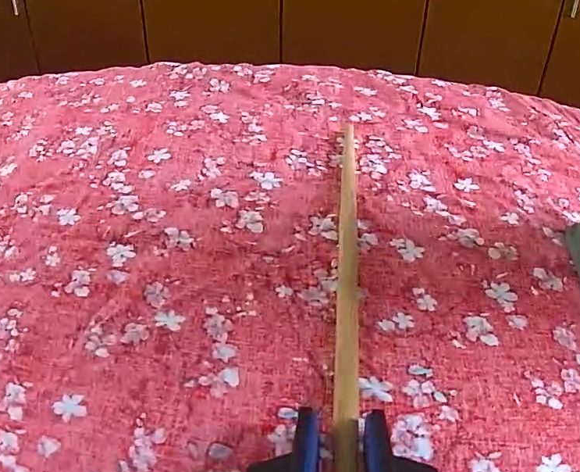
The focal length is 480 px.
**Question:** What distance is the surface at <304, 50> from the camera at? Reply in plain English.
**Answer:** 1.274 m.

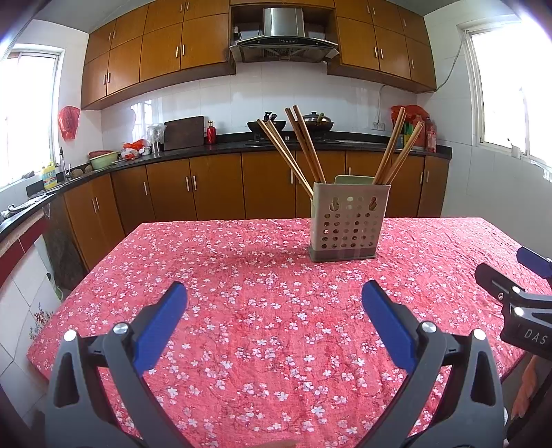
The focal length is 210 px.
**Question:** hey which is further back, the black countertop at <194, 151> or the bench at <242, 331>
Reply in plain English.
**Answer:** The black countertop, it's more distant.

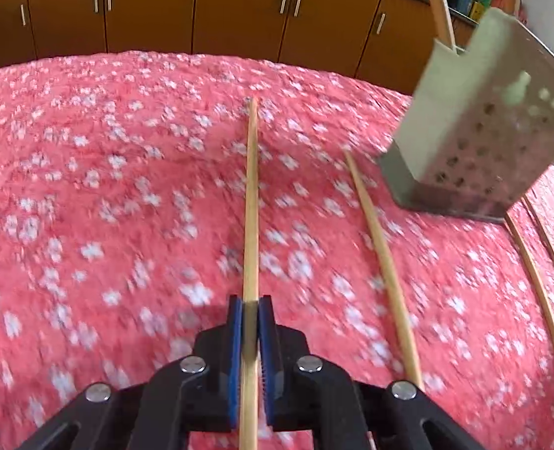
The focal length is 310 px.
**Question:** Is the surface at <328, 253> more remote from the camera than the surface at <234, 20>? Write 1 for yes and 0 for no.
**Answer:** 0

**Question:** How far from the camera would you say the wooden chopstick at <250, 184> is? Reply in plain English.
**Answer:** Around 0.173 m.

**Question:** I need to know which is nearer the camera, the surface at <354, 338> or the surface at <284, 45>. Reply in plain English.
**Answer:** Looks like the surface at <354, 338>.

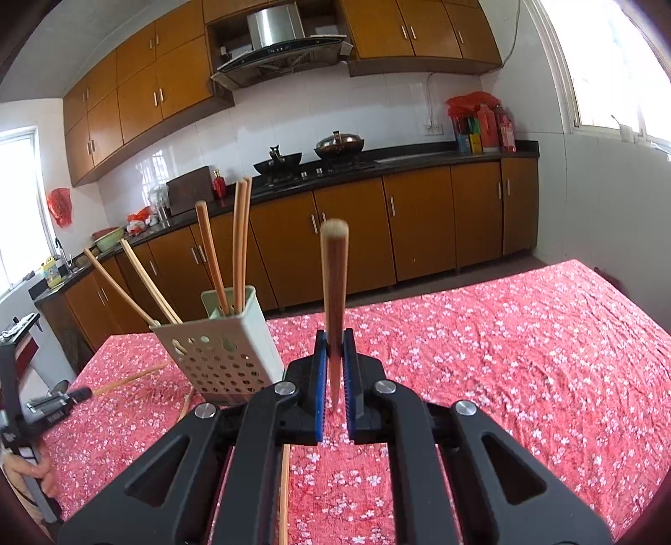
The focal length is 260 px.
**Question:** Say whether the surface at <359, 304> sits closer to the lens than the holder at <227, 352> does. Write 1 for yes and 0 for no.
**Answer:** 0

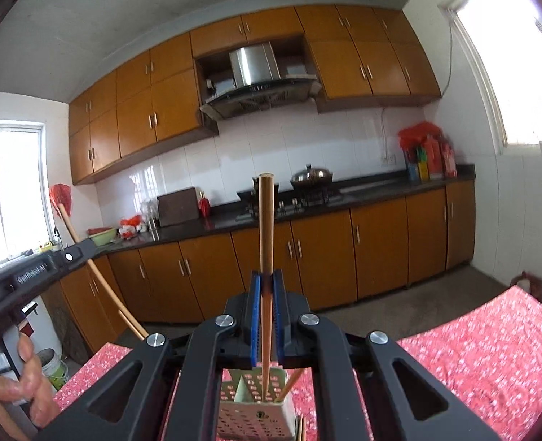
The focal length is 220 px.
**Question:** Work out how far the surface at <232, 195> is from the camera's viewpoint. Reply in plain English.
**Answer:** Looks like 1.930 m.

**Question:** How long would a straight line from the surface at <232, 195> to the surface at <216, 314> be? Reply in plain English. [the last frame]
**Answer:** It's about 1.003 m.

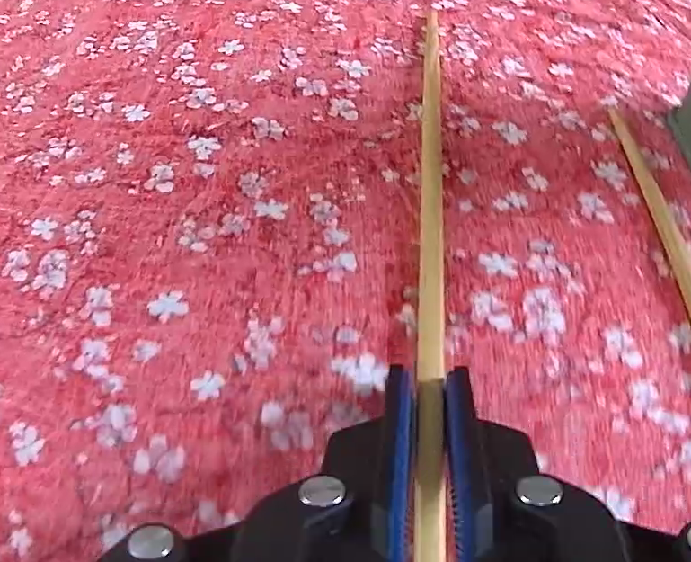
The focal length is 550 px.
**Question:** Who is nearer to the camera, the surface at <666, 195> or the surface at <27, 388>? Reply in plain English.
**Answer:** The surface at <27, 388> is closer.

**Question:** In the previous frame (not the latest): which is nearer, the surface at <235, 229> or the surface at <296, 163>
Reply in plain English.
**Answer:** The surface at <235, 229> is in front.

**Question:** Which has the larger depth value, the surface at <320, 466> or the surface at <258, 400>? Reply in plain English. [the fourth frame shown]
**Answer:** The surface at <320, 466> is further.

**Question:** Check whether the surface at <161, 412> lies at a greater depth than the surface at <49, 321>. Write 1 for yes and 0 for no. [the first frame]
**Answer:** 0

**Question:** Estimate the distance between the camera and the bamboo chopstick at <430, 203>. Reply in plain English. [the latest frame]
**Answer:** About 0.163 m from the camera.

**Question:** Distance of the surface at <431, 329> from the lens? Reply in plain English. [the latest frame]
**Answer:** Somewhere near 0.137 m.

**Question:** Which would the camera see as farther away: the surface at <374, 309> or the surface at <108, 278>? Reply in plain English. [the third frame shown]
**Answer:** The surface at <374, 309> is the more distant one.

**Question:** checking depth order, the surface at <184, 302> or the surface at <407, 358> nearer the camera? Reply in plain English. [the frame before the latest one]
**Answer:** The surface at <407, 358>, it seems.

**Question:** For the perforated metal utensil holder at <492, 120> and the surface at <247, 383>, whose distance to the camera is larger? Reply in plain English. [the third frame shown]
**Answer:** The perforated metal utensil holder at <492, 120> is deeper.

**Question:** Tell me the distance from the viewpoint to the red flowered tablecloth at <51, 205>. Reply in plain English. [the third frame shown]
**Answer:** The red flowered tablecloth at <51, 205> sits about 0.138 m away.

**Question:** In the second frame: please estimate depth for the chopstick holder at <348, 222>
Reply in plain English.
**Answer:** 0.347 m, roughly.

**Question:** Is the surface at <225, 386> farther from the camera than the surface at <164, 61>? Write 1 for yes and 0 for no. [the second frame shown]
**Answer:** 0

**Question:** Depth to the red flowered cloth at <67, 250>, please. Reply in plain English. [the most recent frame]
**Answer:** Roughly 0.161 m.

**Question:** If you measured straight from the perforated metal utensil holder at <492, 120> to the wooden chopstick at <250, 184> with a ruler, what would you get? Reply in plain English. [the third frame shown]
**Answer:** It's about 0.152 m.

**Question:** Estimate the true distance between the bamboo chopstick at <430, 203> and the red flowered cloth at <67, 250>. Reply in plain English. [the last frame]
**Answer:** 0.115 m

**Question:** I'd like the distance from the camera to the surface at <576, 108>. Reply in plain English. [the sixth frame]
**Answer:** It's roughly 0.199 m from the lens.

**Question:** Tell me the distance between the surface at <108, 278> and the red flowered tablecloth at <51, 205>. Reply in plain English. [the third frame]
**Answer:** Straight line: 0.063 m.

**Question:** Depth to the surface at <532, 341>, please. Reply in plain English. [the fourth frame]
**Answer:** Its depth is about 0.280 m.

